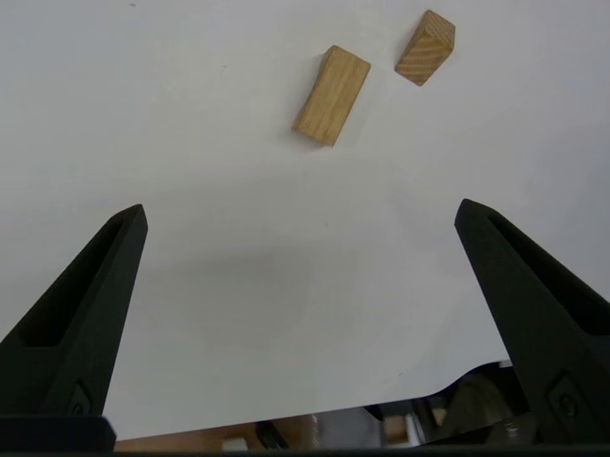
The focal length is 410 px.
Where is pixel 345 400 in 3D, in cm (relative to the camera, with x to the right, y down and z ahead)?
(3.5, 15.4, 36.5)

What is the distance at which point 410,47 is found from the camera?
0.967 ft

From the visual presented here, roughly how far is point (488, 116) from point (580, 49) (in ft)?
0.269

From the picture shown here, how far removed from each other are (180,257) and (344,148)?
0.501 feet

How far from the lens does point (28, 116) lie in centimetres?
27.8

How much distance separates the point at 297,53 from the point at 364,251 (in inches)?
6.25

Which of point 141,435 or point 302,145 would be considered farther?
point 141,435

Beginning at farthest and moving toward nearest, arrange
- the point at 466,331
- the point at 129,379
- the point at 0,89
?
1. the point at 466,331
2. the point at 129,379
3. the point at 0,89

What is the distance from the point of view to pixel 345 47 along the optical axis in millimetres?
298

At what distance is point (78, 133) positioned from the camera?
0.285 m

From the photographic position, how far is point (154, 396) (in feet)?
1.111

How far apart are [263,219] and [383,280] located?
0.112 meters

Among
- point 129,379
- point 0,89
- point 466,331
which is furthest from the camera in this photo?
point 466,331

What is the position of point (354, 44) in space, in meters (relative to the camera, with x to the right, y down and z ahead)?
(0.035, -0.132, 0.299)

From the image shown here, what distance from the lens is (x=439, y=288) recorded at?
35.2 centimetres

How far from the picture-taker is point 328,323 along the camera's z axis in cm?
34.6

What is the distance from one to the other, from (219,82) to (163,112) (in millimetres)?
46

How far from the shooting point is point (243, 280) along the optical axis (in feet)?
1.073

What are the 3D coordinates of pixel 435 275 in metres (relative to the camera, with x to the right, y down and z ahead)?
(0.108, 0.039, 0.349)

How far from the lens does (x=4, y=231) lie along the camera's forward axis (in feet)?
0.959

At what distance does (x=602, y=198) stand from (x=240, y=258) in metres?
0.302

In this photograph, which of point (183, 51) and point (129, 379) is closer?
point (183, 51)

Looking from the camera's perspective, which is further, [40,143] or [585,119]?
[585,119]
